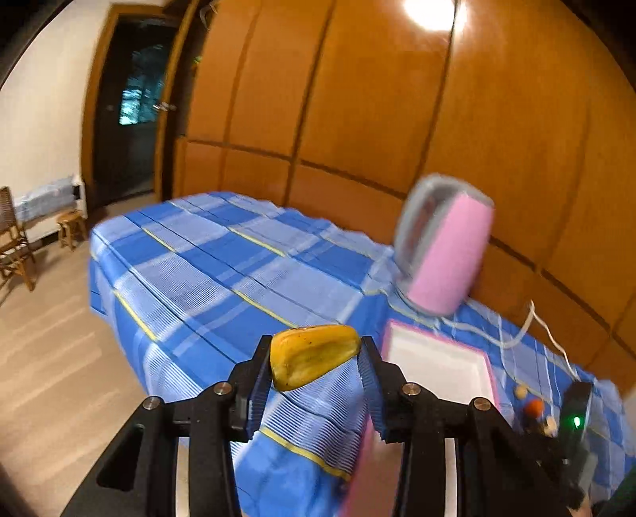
Query: So how much further back is the point at (x=284, y=68) than the blue checked cloth @ (x=206, y=271), then, in m?
Result: 0.180 m farther.
Query: In this picture, how far from the camera is the point at (x=142, y=363), in m?
Result: The depth is 0.254 m.
Query: Is it the point at (x=179, y=179) or the point at (x=442, y=157) that's farther from the camera?
Result: The point at (x=179, y=179) lies farther out.
